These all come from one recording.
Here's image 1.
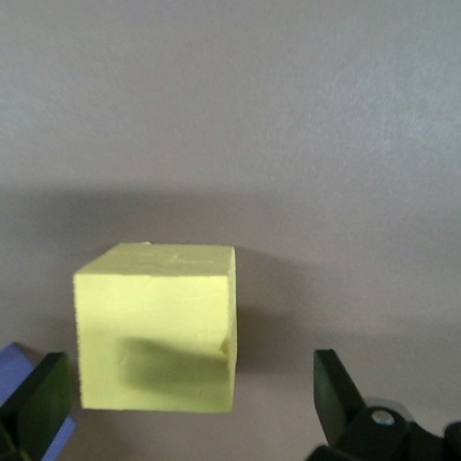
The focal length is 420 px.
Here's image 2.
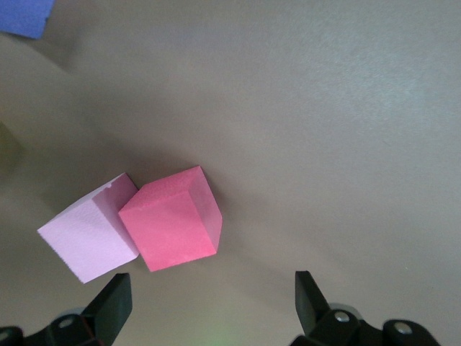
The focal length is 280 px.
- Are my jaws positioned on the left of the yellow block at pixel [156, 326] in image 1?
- No.
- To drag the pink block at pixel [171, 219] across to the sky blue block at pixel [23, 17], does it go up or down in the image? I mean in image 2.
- Up.
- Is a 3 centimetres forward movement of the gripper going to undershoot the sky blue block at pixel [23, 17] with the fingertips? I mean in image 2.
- Yes.
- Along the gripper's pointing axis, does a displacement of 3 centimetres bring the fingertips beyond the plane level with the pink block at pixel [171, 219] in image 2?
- No.
